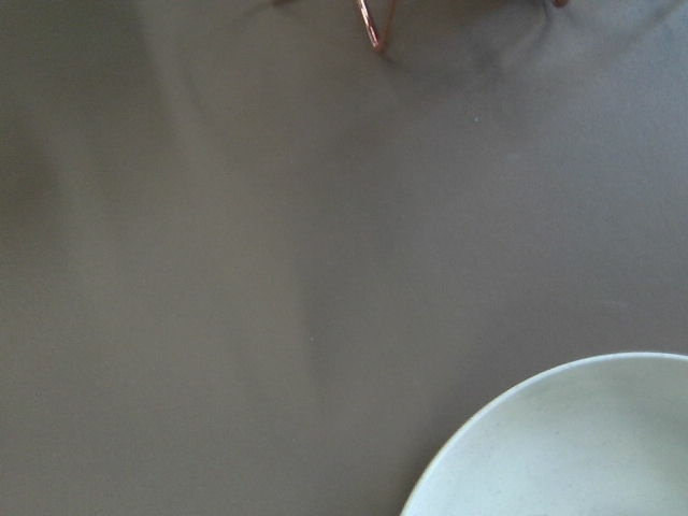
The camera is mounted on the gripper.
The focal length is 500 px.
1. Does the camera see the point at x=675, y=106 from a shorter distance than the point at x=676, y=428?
No.
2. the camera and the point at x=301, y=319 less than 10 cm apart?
No.
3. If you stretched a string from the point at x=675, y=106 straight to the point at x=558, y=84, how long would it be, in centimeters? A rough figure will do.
6
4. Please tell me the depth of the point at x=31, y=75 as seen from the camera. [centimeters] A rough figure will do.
23
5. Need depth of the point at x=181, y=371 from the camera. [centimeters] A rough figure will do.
21
